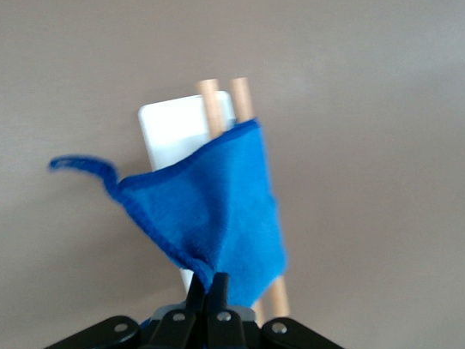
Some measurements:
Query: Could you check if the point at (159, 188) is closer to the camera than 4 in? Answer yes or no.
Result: no
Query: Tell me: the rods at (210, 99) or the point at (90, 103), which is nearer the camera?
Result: the rods at (210, 99)
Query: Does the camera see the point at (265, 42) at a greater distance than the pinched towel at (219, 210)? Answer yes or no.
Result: yes
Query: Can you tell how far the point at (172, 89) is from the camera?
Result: 14.9 in
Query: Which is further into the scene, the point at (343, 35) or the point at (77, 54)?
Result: the point at (343, 35)
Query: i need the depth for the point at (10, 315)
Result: 12.8 in
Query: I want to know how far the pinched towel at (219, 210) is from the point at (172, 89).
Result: 8.7 in
